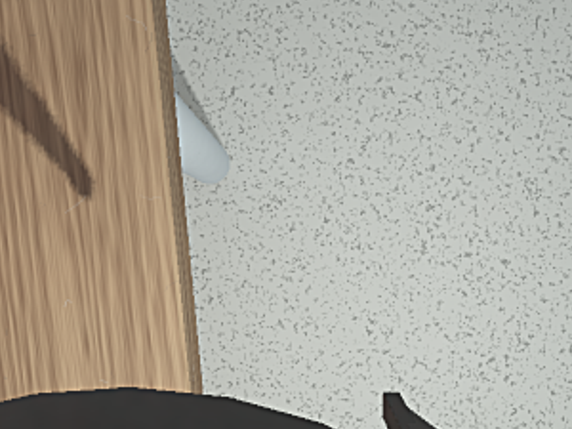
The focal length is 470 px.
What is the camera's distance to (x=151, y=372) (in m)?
0.211

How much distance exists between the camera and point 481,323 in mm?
1028

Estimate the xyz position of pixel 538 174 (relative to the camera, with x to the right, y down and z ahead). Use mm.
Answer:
(566, -86, 1040)

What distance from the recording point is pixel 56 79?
218 mm

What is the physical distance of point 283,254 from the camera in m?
1.046

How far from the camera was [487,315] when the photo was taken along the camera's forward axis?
1.028 m

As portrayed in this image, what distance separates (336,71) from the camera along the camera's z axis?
3.481 feet

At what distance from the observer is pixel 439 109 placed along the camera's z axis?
1052 millimetres

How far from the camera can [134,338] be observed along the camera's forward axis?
0.212 metres

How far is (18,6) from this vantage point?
0.720 ft
